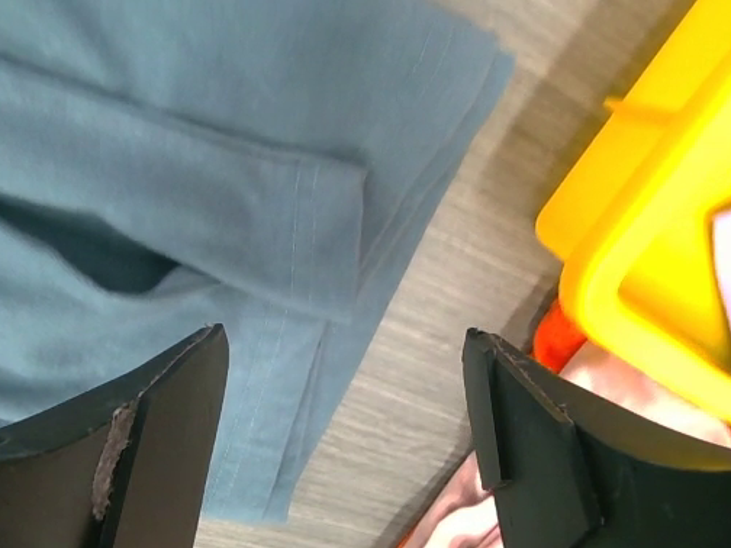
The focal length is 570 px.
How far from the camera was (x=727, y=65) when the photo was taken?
0.461 ft

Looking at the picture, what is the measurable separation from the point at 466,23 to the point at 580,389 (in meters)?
0.127

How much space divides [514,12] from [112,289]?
15.9 centimetres

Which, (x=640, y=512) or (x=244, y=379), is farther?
(x=244, y=379)

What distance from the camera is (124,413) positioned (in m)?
0.086

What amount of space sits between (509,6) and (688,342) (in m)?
0.155

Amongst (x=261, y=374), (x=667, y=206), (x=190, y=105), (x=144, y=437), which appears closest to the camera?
(x=144, y=437)

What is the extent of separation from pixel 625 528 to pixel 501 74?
0.515ft

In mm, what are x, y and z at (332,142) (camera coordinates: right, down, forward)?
(-11, -43, 188)

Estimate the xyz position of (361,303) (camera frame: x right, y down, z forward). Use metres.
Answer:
(-0.001, 0.011, 0.209)

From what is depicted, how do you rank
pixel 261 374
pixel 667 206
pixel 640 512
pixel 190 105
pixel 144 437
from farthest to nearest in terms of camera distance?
pixel 261 374
pixel 190 105
pixel 667 206
pixel 144 437
pixel 640 512

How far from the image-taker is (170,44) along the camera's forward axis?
6.62 inches

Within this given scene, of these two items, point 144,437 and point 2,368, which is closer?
point 144,437

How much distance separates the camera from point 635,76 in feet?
0.650

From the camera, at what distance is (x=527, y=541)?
100 mm

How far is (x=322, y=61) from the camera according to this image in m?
0.177

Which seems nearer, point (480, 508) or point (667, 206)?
point (667, 206)

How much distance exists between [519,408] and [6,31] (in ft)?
0.559

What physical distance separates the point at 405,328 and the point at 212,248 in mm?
80

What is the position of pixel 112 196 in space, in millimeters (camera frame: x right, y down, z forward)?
(-82, -25, 181)

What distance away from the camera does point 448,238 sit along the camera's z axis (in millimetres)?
210

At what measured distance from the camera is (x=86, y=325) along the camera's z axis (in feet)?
0.635

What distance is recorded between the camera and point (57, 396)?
0.660 ft
